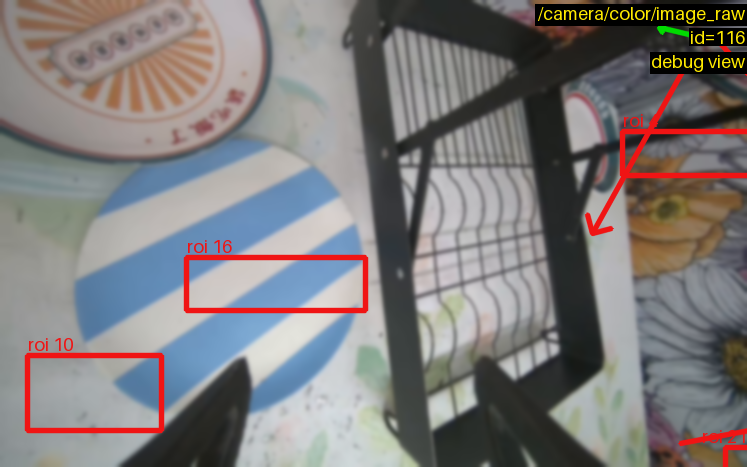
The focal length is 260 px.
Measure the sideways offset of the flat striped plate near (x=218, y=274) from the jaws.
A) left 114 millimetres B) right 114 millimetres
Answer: A
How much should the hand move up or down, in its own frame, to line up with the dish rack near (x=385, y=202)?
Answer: up 2 millimetres
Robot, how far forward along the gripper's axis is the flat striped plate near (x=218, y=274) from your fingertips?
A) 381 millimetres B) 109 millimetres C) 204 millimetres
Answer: B
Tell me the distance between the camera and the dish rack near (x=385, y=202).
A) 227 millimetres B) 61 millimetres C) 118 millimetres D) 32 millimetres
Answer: A
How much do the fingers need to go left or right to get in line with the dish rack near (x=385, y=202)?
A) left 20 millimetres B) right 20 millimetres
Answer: B
